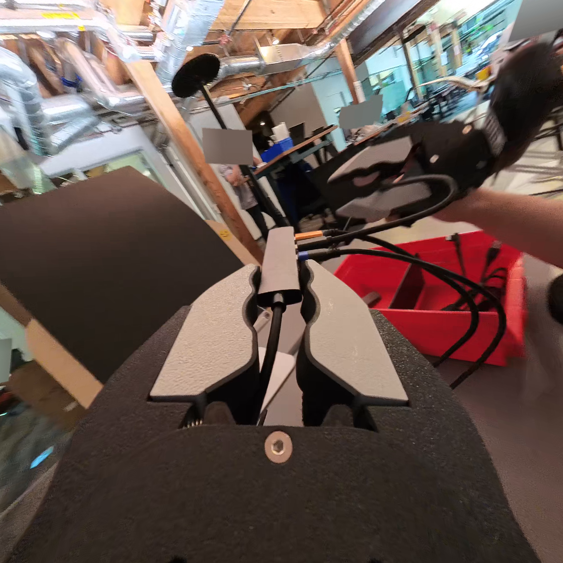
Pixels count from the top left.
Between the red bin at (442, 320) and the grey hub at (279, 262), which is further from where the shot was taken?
red bin
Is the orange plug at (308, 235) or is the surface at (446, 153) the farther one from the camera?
surface at (446, 153)
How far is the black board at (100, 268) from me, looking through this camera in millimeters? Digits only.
371
